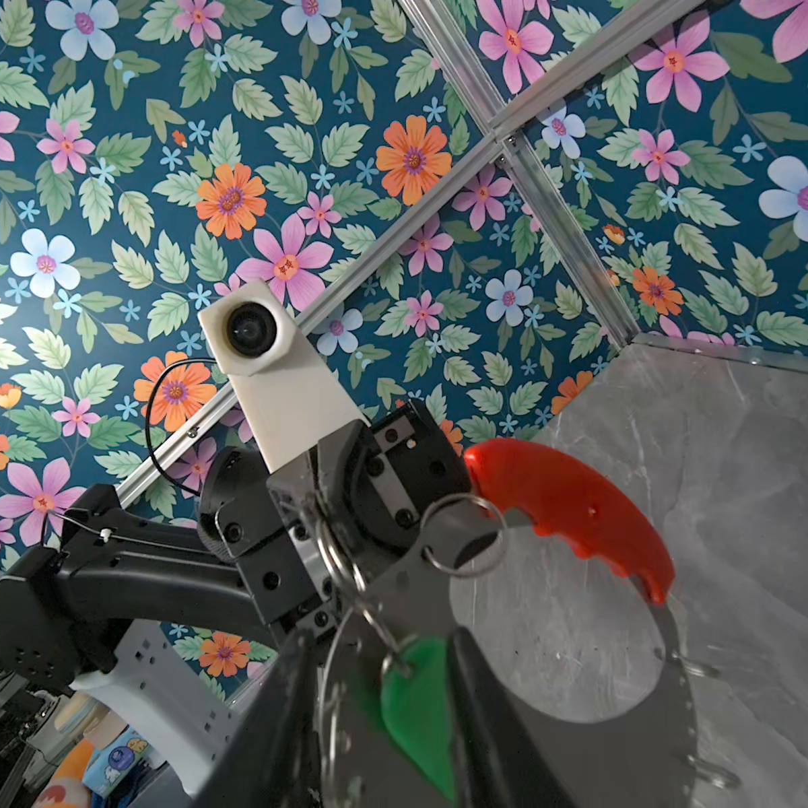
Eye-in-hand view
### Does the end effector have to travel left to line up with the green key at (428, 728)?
No.

